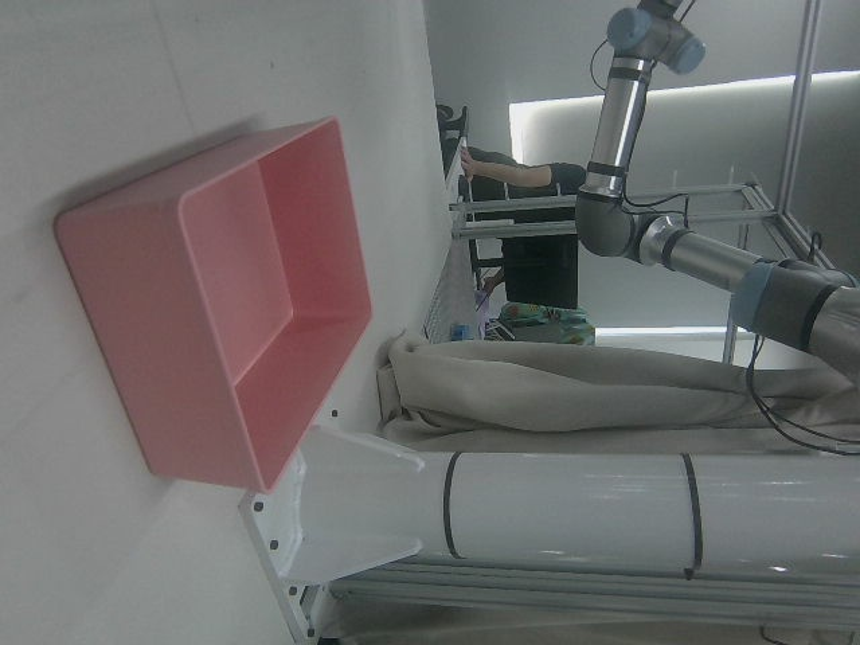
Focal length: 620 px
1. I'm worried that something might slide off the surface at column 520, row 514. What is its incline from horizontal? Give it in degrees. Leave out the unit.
89
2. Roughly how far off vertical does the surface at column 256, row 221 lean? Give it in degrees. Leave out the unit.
89
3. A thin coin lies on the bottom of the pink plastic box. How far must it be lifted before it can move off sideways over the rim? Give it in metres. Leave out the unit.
0.097
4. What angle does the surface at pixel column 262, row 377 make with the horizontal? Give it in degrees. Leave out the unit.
89
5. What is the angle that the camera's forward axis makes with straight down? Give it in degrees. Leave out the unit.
78
